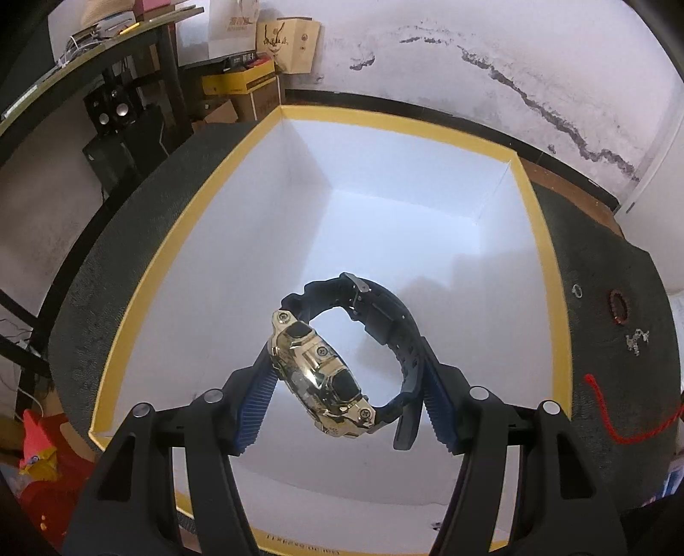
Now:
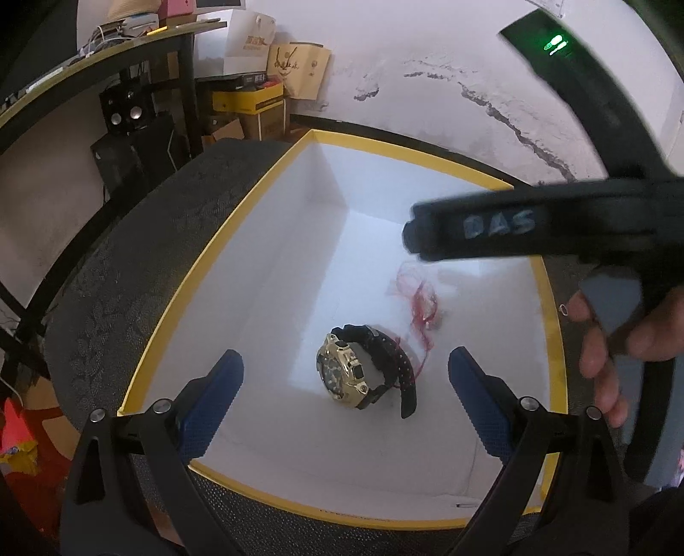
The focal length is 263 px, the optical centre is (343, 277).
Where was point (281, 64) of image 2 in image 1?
[271, 41]
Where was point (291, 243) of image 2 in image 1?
[270, 232]
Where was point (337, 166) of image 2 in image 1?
[313, 143]
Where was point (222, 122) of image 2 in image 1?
[214, 106]
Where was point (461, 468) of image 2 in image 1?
[453, 475]
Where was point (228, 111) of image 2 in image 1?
[220, 94]
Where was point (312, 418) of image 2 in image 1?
[291, 424]
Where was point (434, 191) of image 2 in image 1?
[425, 163]
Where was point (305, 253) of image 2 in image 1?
[285, 242]
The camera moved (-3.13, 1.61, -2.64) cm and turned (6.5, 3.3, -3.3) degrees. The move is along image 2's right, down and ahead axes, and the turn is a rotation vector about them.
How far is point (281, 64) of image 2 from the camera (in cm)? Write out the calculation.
Match in image 1: (271, 41)
Lens distortion: too large to triangulate
Estimated depth ≈ 105.8 cm
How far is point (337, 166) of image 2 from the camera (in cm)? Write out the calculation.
Match in image 1: (313, 143)
Lens distortion: too large to triangulate
Estimated depth ≈ 28.5 cm
